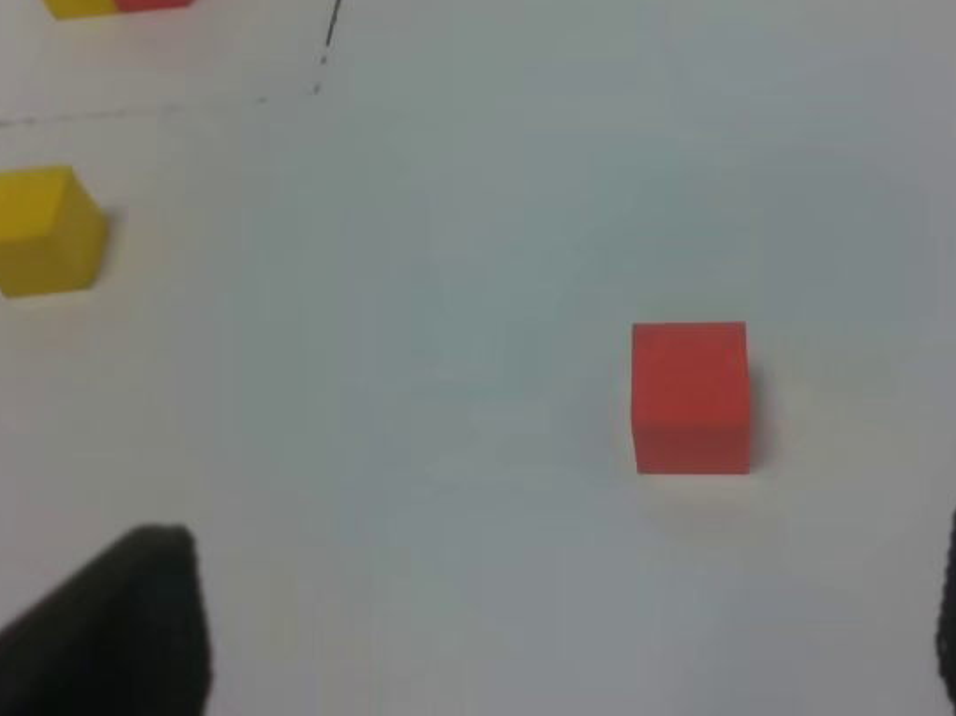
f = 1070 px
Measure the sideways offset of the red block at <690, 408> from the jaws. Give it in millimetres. That's 60 millimetres to the right.
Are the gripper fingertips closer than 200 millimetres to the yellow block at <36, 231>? no
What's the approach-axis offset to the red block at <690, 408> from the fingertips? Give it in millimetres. 221 millimetres or so.
